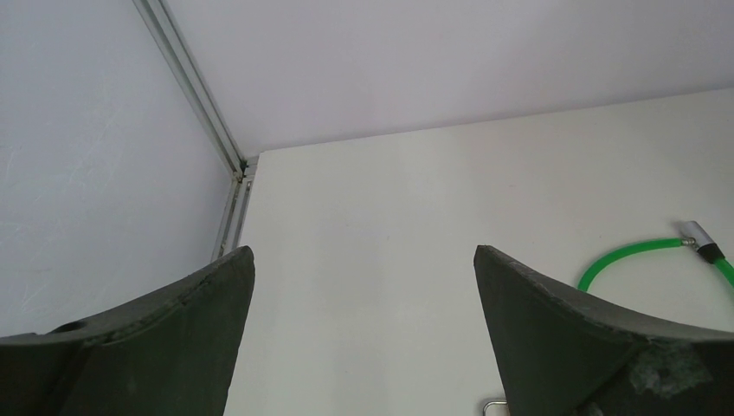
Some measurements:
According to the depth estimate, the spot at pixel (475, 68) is 0.643 metres from the camera.
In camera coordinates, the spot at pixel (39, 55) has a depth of 0.355 metres.
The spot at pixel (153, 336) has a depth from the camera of 0.079 metres.
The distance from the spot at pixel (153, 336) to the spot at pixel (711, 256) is 0.615 metres.
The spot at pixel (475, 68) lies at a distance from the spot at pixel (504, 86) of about 0.069 metres.
